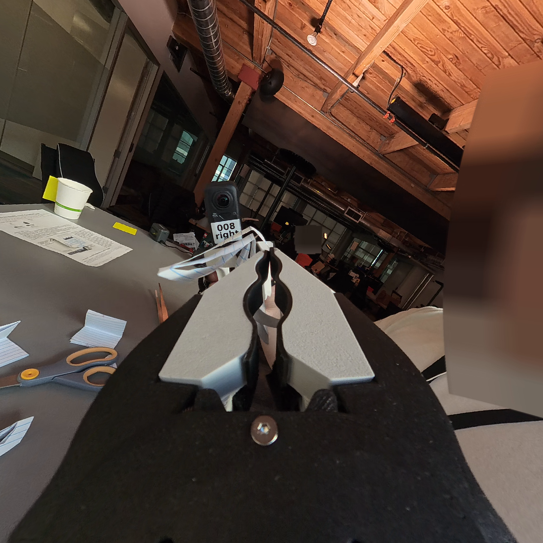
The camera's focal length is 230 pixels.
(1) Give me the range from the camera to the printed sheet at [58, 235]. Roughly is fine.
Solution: ~64 cm
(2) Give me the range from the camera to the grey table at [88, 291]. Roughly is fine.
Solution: ~51 cm
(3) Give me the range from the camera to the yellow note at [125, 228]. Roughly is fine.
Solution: ~92 cm
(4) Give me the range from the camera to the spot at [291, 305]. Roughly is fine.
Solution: ~9 cm
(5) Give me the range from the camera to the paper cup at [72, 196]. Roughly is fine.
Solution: ~73 cm
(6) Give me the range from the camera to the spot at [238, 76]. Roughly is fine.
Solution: ~362 cm
